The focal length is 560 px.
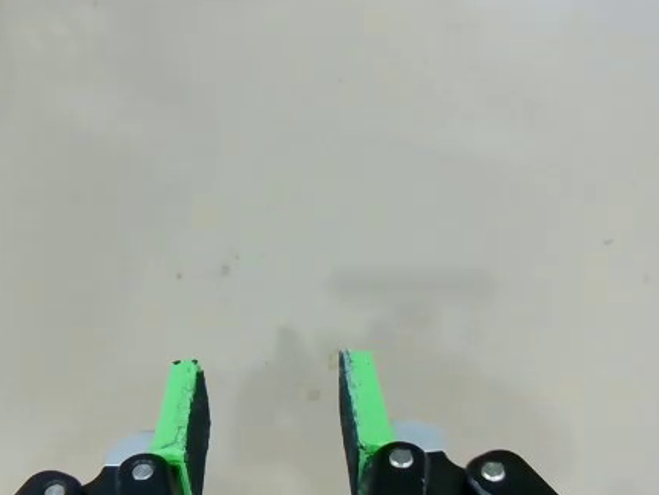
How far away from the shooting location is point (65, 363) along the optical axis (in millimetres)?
288

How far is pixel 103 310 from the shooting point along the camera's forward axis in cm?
29.1

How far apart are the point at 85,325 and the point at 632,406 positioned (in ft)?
1.042

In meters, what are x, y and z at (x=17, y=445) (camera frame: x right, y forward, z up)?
(-0.187, 0.284, -0.120)

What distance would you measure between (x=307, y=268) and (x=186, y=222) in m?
0.071

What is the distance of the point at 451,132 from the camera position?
0.973 feet

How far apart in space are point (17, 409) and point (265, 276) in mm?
173

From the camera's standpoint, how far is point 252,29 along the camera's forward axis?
0.305 m

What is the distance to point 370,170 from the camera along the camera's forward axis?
0.969 ft

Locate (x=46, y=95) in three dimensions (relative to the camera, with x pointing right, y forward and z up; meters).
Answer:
(-0.173, 0.305, 0.096)

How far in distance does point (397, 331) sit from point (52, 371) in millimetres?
197

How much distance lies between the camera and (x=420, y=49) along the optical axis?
0.989 feet

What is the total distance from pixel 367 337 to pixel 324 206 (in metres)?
0.073

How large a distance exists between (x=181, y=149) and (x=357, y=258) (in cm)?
11.4

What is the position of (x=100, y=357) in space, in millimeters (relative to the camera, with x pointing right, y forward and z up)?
(-128, 288, -62)

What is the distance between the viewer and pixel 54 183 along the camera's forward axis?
0.980 feet

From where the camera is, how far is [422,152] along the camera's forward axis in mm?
296

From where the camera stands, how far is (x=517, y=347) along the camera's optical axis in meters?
0.285

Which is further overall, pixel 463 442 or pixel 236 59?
pixel 236 59
